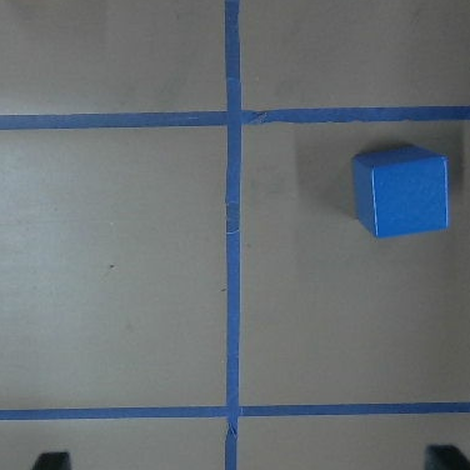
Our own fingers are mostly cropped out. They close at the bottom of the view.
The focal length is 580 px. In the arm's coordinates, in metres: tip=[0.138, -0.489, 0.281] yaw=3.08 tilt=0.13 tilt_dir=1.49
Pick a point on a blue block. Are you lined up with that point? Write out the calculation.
Blue block: at (400, 183)
Where the gripper would land: (218, 237)
Gap right in the picture ≈ 0.117 m
Gap up in the picture ≈ 0.046 m
Picture right, in the arm's axes = (cos(yaw), sin(yaw)) = (cos(3.08), sin(3.08)) = (-0.998, 0.062)
Picture up, in the arm's axes = (-sin(yaw), cos(yaw)) = (-0.062, -0.998)
Move = gap right * picture right + gap up * picture up = 0.117 * (-0.998, 0.062) + 0.046 * (-0.062, -0.998) = (-0.120, -0.039) m
Target = tip + move = (0.138, -0.489) + (-0.120, -0.039) = (0.018, -0.528) m
Length of the move = sqrt((-0.120)^2 + (-0.039)^2) = 0.126 m
Lined up (within 0.02 m)? 0.126 >= 0.02, so no
